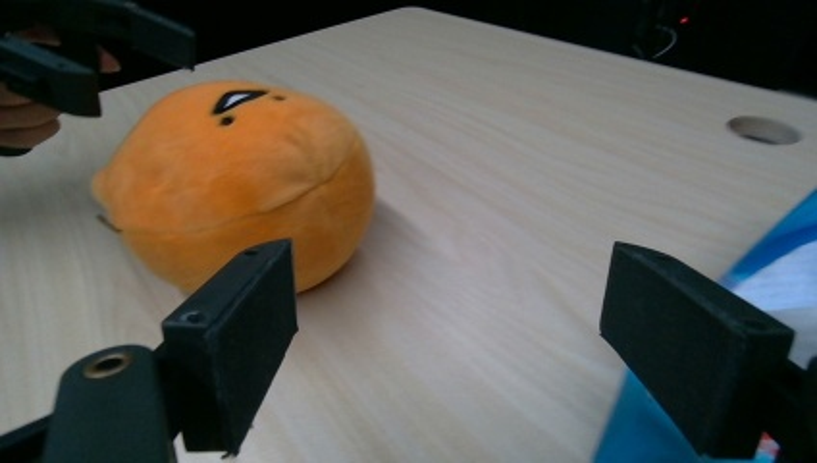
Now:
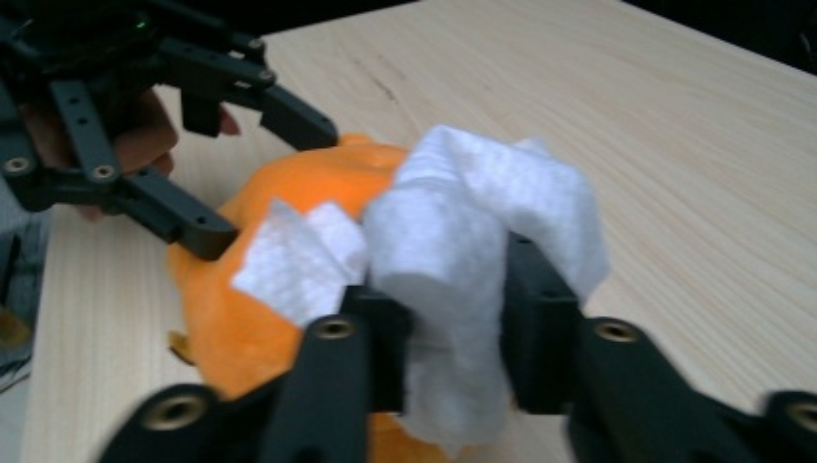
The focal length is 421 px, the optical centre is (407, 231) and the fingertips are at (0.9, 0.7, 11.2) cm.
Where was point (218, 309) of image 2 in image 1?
[131, 177]
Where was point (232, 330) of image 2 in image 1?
[143, 183]
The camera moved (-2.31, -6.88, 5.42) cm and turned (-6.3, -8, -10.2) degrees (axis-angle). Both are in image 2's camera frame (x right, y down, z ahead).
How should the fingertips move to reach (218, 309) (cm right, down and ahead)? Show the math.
Match in image 1: (131, 177)
Lens distortion: small
With the camera's turn undone = (131, 177) rotated by (6.3, 8, 10.2) degrees = (219, 94)
Shift in y = 94 − 309 = -215 px
Pixels from centre = 94 − 231 = -137 px
Depth = (focal length × move down − pixels from centre × move ahead) / shift = (421 × (-6.88) − (-137) × 5.42) / (-215) = (-2896.48 − (-742.54)) / (-215) = -2153.94 / (-215) = 10.0 cm
Right of the camera = (x − centre x) × depth / focal length = (218 − 407) × 10.0 / 421 = -4.5 cm
Down from the camera = (y − centre y) × depth / focal length = (309 − 231) × 10.0 / 421 = 1.9 cm
From the fingertips = (right, down, depth) − fingertips = (-4.5, 1.9, 10.0) − (0.9, 0.7, 11.2) = (-5.4, 1.2, -1.2) cm
Between the fingers? no
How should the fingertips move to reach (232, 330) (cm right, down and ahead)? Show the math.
Match in image 1: (143, 183)
Lens distortion: small
With the camera's turn undone = (143, 183) rotated by (6.3, 8, 10.2) degrees = (229, 102)
Shift in y = 102 − 330 = -228 px
Pixels from centre = 102 − 231 = -129 px
Depth = (focal length × move down − pixels from centre × move ahead) / shift = (421 × (-6.88) − (-129) × 5.42) / (-228) = (-2896.48 − (-699.18)) / (-228) = -2197.3 / (-228) = 9.6 cm
Right of the camera = (x − centre x) × depth / focal length = (232 − 407) × 9.6 / 421 = -4.0 cm
Down from the camera = (y − centre y) × depth / focal length = (330 − 231) × 9.6 / 421 = 2.3 cm
From the fingertips = (right, down, depth) − fingertips = (-4.0, 2.3, 9.6) − (0.9, 0.7, 11.2) = (-4.9, 1.6, -1.6) cm
Between the fingers? maybe
